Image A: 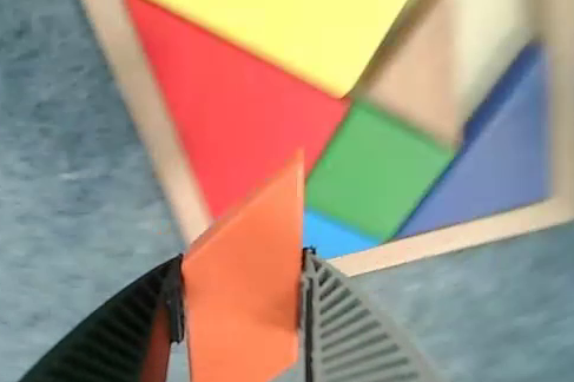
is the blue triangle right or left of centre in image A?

right

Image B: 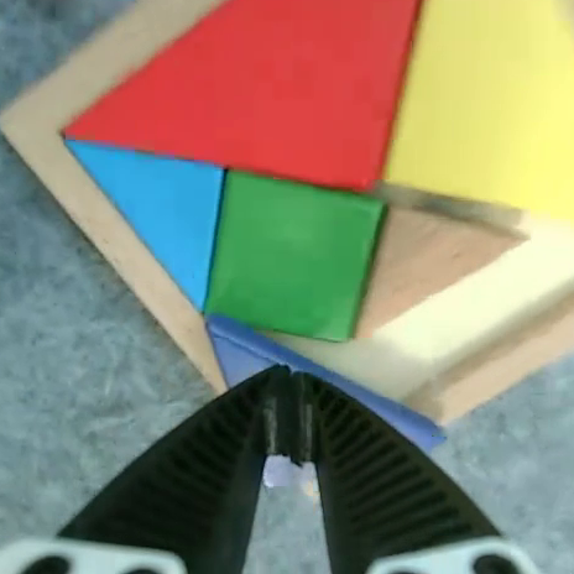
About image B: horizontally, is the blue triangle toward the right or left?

left

